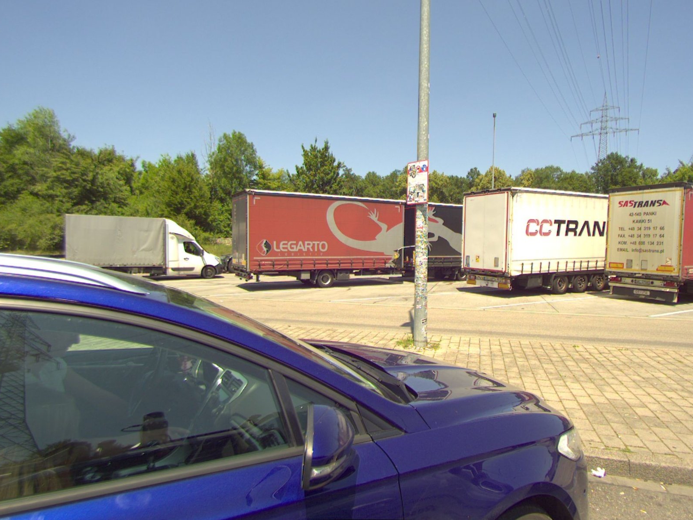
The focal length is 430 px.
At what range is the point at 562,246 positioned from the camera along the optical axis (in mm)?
17078

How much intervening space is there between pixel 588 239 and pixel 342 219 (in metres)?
10.8

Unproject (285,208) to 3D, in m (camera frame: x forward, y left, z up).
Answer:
(18.19, 2.58, 2.08)

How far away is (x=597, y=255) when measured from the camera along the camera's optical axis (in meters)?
18.3

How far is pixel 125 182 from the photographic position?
45222 millimetres

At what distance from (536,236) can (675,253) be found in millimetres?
4455

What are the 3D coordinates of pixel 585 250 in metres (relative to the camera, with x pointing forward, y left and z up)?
(17.85, -10.24, 0.40)

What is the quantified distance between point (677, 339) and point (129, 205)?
132 ft

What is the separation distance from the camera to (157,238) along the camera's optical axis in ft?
73.7

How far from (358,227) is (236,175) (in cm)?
2482

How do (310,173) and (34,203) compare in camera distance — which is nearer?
(34,203)

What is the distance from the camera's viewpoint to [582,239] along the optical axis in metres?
17.6

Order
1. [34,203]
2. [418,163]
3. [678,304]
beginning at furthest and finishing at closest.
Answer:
1. [34,203]
2. [678,304]
3. [418,163]

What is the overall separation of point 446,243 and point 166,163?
27.8m

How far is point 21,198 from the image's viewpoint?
3910 centimetres

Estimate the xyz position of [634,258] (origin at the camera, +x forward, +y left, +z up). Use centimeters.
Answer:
(1496, -1040, 7)

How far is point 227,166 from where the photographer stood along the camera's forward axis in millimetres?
41068

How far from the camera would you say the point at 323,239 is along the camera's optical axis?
19060 mm

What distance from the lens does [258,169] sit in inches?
1663

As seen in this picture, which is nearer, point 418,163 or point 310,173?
point 418,163

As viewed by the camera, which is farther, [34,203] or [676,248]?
[34,203]

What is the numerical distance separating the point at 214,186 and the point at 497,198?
36.2m

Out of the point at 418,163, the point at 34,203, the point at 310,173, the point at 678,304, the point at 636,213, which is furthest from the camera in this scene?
the point at 310,173
